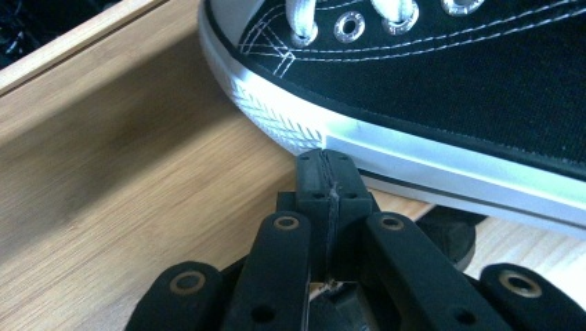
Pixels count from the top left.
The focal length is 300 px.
### Checking: how far is the wooden shelf seen at column 130, row 157 from my camera right now? Round it.
I'd say 6 inches.

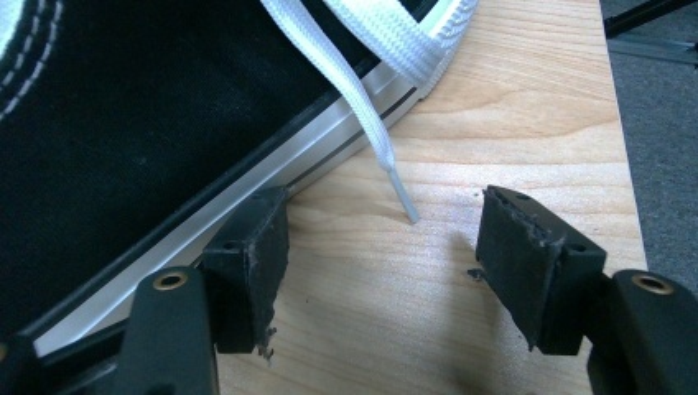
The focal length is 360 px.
### Checking: how far is the white sole strip seen at column 272, row 173 from my camera right now? Round it.
I'd say 4 inches.

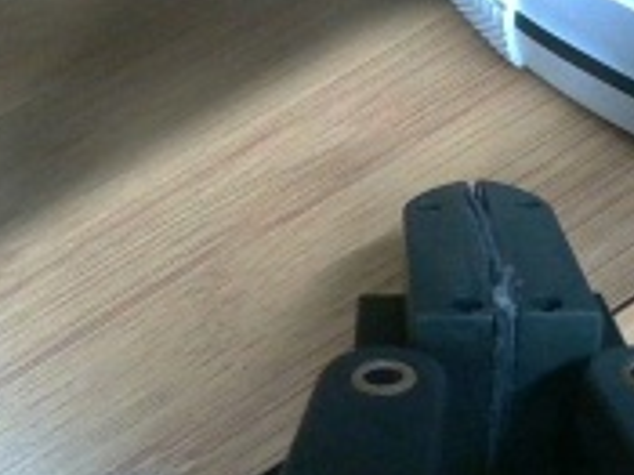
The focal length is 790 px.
### Checking: how far is the shelf board seen at column 48, row 212 from my camera right now? Round it.
I'd say 6 inches.

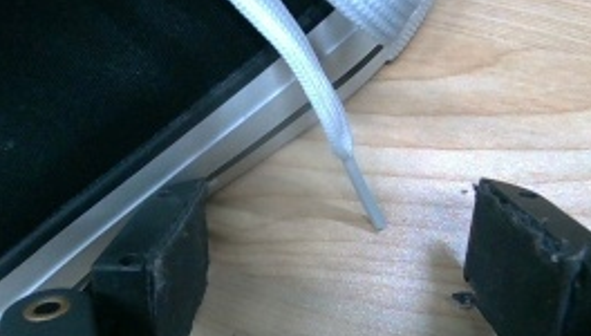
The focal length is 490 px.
### Checking: how far is point column 303, row 182 from my camera right now? Round it.
I'd say 5 inches.

